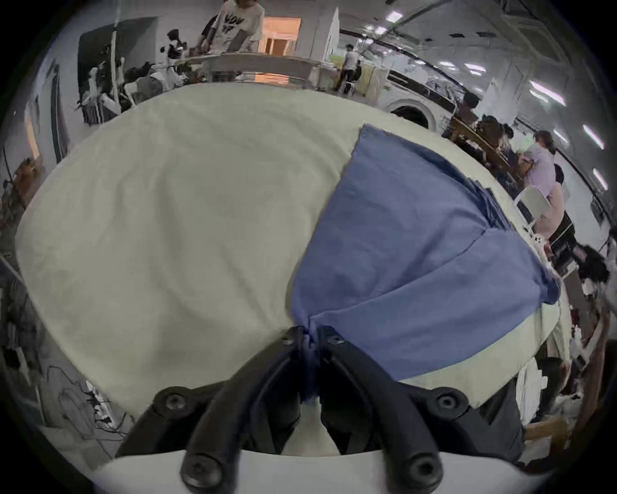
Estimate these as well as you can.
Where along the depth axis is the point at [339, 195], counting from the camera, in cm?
Maybe 18.3 centimeters.
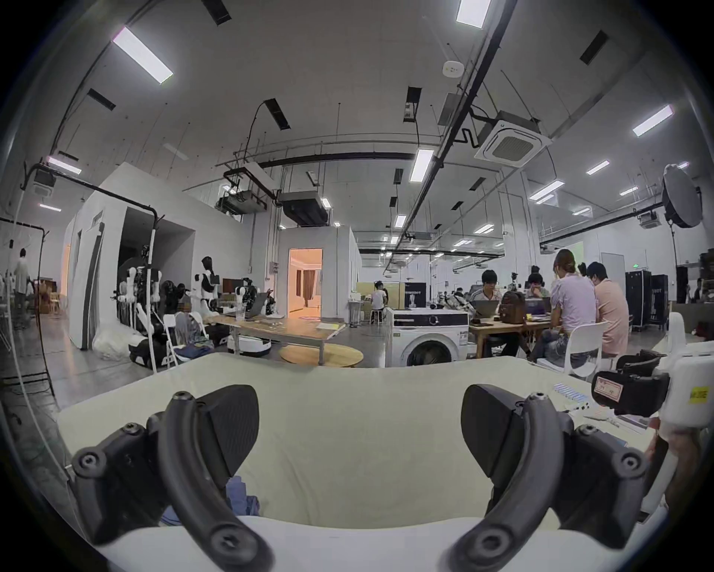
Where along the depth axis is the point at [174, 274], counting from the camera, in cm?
Maybe 372.7 centimeters.
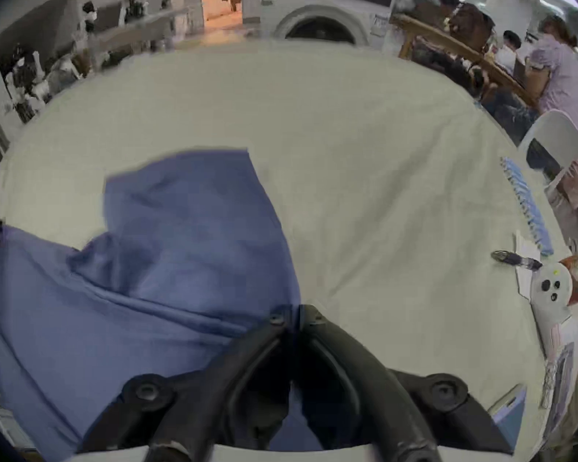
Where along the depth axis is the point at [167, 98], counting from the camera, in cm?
Maybe 25.5 centimeters.
